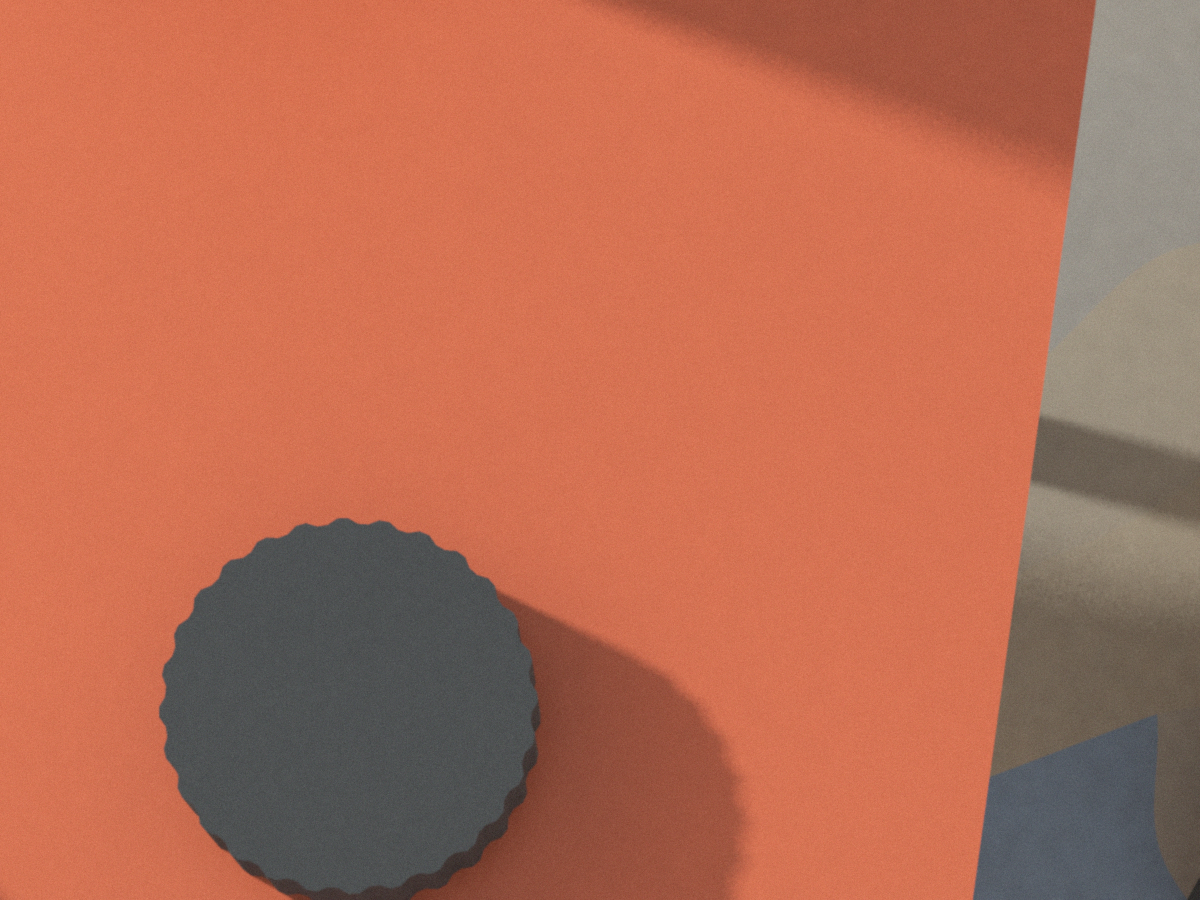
what depth is the cap @ 351,712 at
Answer in mm. 505
what depth is the spot at pixel 648,619 at
Answer in mm. 523
what depth is the spot at pixel 643,35 at
Answer in mm. 534
